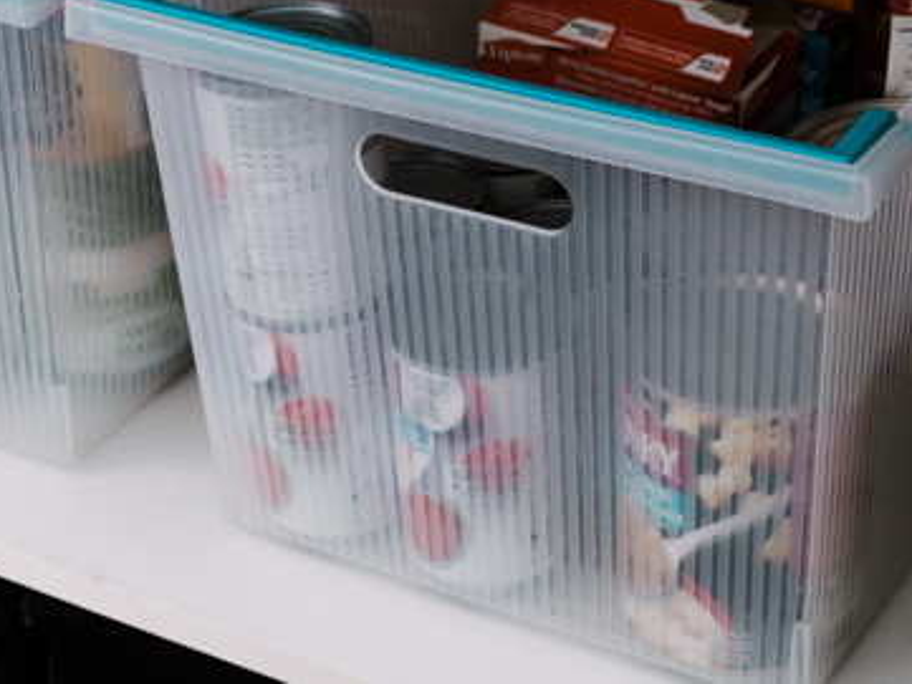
A string stretched from the red and white can at (x=478, y=432) to the can with red label at (x=716, y=473) would measure 85 mm.
Measured from the camera, the lipton tea box at (x=642, y=46) is 986 mm away.
The distance from the camera to the red and white can at (x=478, y=432) is 954 mm.
